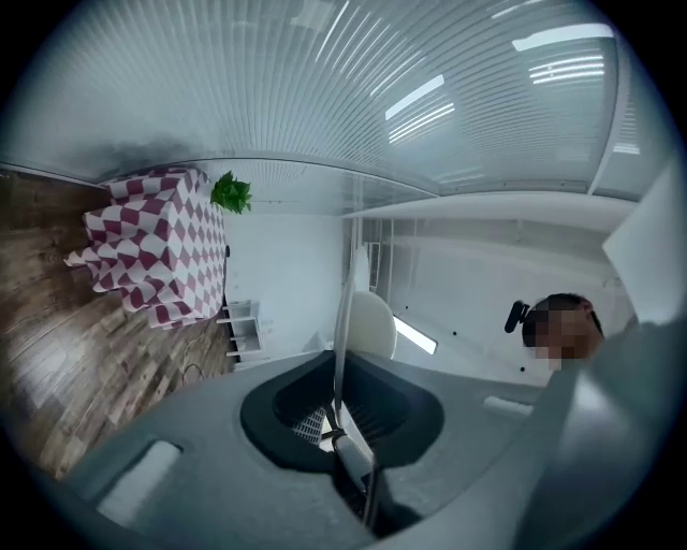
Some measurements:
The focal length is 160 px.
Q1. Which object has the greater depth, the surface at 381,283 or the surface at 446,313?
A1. the surface at 381,283

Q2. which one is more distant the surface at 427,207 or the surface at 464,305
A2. the surface at 464,305

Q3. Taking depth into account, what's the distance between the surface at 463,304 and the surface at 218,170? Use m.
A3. about 2.91 m

